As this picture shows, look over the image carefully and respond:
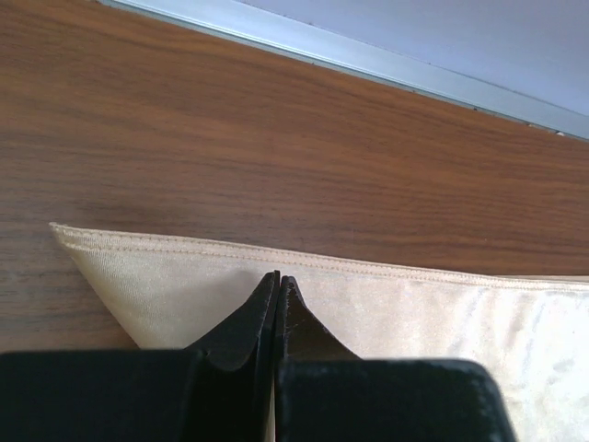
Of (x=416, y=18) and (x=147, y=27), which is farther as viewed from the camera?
(x=416, y=18)

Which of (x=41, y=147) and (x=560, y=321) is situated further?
(x=560, y=321)

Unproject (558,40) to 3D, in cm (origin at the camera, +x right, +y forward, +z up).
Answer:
(17.0, 23.4, 12.1)

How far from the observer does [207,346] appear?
3.00 inches

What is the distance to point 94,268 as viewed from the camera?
14.2 centimetres

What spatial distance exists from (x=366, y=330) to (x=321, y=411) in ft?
0.549

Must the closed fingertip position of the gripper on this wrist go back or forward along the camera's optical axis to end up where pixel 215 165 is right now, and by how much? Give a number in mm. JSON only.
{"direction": "forward", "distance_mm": 23}

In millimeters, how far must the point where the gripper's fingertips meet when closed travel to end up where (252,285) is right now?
24

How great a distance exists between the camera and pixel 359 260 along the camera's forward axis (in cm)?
19.6

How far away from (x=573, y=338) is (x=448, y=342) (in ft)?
0.385

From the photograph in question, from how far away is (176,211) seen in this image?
162 mm

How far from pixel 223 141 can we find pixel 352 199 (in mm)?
76

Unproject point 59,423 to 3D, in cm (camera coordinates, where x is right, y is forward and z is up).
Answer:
(-2.0, 2.9, -1.6)

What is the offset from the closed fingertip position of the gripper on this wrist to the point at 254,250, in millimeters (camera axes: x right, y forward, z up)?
(-14, 24, 12)

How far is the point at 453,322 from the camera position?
0.210 metres

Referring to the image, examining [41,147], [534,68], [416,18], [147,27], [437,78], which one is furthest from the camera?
[534,68]

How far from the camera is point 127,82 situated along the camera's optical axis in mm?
159

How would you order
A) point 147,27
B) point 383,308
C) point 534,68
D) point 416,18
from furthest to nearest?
1. point 534,68
2. point 416,18
3. point 383,308
4. point 147,27

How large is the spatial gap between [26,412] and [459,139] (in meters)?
0.254

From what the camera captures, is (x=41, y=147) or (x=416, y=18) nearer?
(x=41, y=147)

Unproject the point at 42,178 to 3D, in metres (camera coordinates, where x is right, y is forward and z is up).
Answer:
(-0.104, 0.143, 0.018)

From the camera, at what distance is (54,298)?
140 millimetres

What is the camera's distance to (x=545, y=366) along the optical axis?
0.773 feet

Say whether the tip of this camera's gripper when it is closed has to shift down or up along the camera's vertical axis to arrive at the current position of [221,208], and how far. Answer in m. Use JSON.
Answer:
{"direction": "up", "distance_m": 0.032}

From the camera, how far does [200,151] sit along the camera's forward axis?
0.169 metres

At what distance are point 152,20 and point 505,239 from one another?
0.248 m

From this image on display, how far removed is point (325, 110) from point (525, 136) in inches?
6.61
